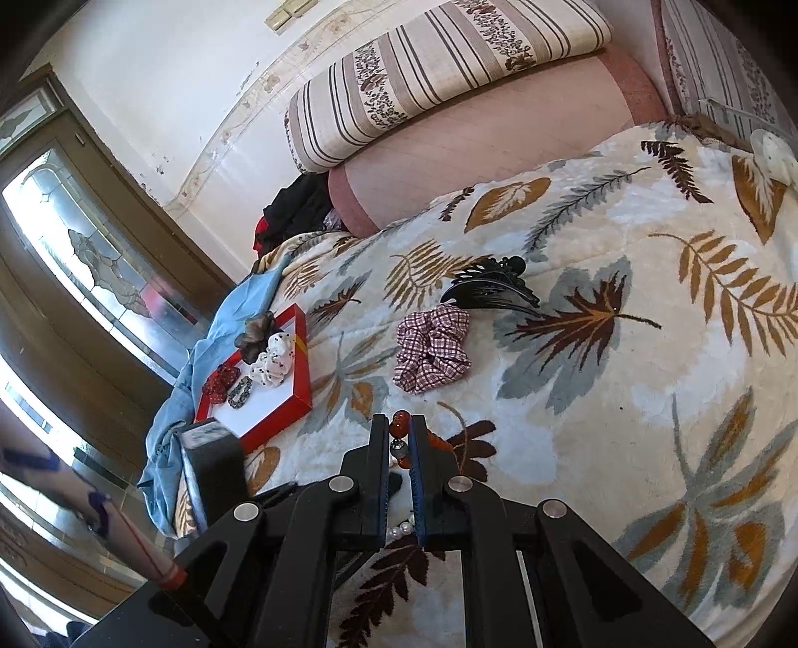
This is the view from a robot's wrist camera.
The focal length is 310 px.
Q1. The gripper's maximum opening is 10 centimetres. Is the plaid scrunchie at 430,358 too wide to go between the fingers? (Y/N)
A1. N

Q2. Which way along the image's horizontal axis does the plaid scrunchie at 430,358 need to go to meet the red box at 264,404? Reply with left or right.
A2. Left

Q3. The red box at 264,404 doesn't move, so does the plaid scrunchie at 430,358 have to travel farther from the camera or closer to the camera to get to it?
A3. Farther

